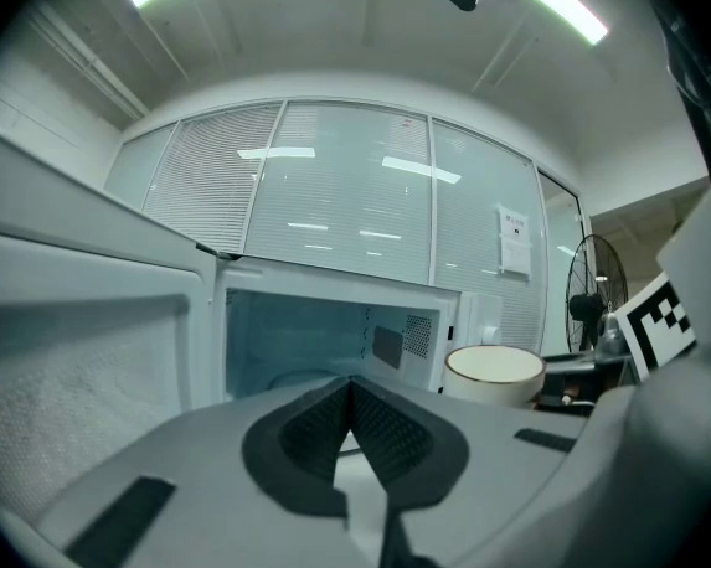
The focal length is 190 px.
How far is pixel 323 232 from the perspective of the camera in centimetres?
100.0

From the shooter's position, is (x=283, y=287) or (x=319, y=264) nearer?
(x=283, y=287)

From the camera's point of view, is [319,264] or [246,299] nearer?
[246,299]

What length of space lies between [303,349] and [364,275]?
0.313 metres

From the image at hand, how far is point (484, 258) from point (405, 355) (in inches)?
43.06

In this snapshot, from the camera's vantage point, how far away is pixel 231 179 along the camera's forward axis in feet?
3.242

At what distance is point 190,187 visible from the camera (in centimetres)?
96.4

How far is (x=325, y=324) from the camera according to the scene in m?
0.461

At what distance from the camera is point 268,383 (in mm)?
314

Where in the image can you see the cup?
(495, 373)

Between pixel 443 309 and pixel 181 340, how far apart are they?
0.309m

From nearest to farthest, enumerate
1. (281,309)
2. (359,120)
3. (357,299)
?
(357,299) < (281,309) < (359,120)

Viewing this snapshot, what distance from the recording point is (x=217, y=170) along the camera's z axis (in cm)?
98.6

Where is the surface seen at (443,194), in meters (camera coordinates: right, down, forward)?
(0.565, -0.575, 1.077)

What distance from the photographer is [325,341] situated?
18.12 inches

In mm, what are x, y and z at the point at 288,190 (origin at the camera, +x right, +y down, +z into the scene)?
(-393, -558, 1005)

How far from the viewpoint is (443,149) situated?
1108 millimetres

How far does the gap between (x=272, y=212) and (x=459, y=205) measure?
1.161 metres
